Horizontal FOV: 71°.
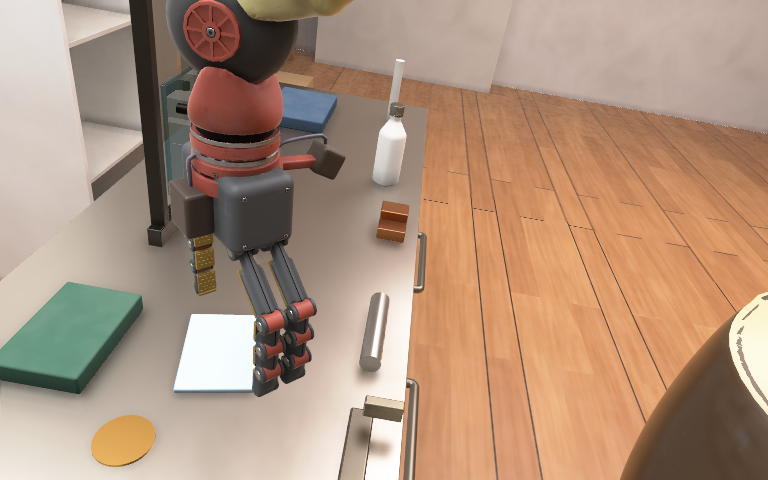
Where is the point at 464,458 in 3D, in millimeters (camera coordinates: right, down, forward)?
(231, 626, 1534)

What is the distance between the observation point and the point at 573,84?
488.0 centimetres

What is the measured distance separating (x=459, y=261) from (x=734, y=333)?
1836mm

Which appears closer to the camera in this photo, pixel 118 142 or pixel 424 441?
pixel 424 441

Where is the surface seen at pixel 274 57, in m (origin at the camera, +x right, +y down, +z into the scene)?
(-0.069, -0.116, 0.339)

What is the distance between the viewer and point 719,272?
265.3 cm

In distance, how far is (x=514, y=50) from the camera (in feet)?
15.66

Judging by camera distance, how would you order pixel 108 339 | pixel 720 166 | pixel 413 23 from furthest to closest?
pixel 413 23 → pixel 720 166 → pixel 108 339

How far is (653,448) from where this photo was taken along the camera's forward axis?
0.59 metres

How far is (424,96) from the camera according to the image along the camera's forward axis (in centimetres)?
432.9

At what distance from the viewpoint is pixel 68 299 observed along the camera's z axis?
26.53 inches

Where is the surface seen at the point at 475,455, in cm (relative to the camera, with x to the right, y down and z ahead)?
(26.5, 62.4, 154.8)

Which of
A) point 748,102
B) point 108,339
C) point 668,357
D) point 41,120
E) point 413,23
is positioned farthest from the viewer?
point 748,102

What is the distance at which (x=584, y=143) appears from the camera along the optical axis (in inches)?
155.81

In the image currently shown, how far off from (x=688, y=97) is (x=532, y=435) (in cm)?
437.7

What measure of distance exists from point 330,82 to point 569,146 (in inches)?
74.87

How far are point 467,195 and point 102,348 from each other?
2483mm

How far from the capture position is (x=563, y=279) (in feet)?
7.84

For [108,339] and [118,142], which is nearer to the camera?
[108,339]

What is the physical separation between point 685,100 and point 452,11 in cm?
231.7

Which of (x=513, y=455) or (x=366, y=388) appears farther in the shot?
(x=513, y=455)

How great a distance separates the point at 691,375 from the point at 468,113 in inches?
147.74

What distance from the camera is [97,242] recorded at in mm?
821
